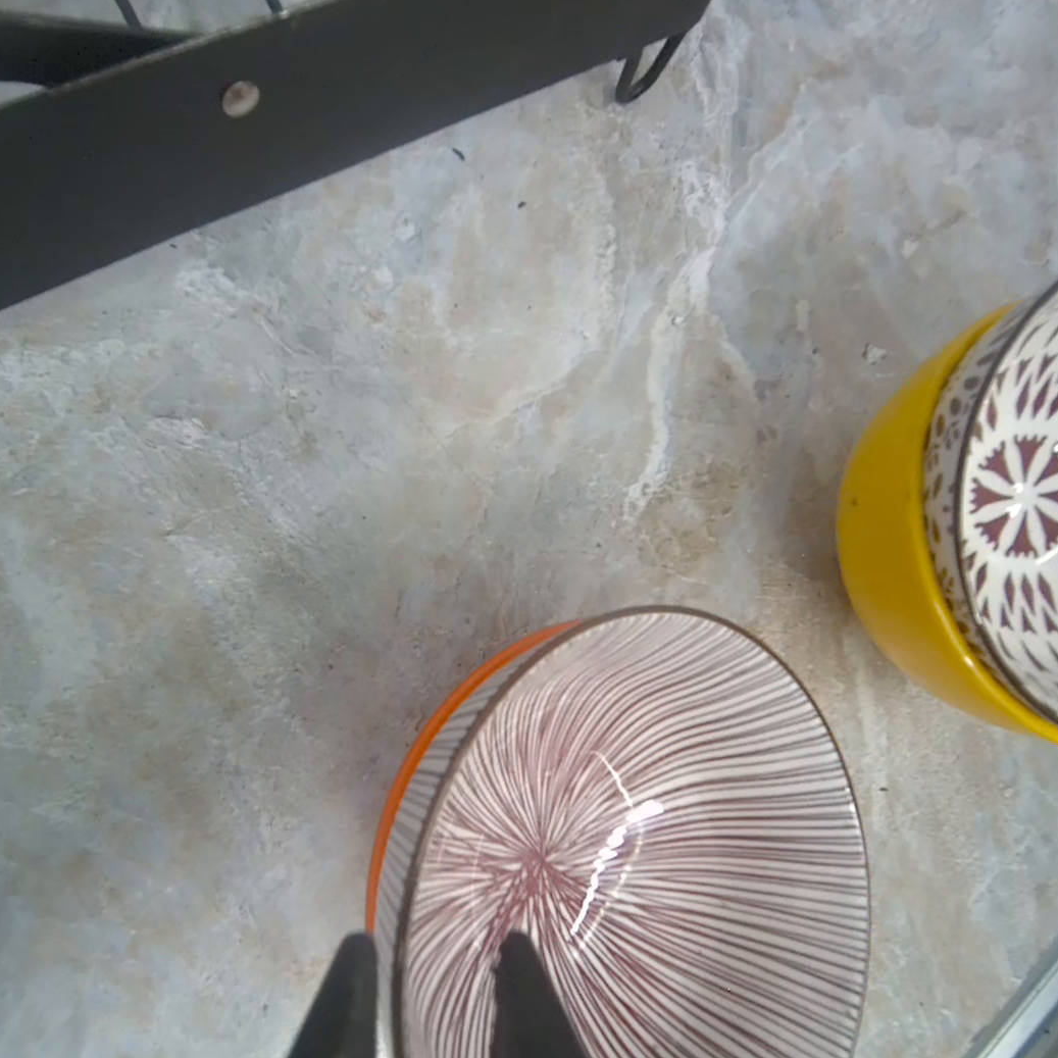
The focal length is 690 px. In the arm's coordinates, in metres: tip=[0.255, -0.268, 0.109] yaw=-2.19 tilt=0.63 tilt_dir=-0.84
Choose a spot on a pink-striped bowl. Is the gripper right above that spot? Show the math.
Pink-striped bowl: at (627, 860)
Spot straight below the gripper: (409, 919)
Error right in the picture ≈ 0.059 m
Error up in the picture ≈ -0.003 m
Picture right, in the arm's axes = (cos(yaw), sin(yaw)) = (cos(-2.19), sin(-2.19)) = (-0.580, -0.814)
Picture up, in the arm's axes = (-sin(yaw), cos(yaw)) = (0.814, -0.580)
Move = error right * picture right + error up * picture up = 0.059 * (-0.580, -0.814) + (-0.003) * (0.814, -0.580) = (-0.037, -0.046) m
New position = tip + move = (0.255, -0.268) + (-0.037, -0.046) = (0.218, -0.314) m
Distance to move = sqrt((-0.037)^2 + (-0.046)^2) = 0.059 m
Lined up (within 0.02 m)? 0.059 >= 0.02, so no
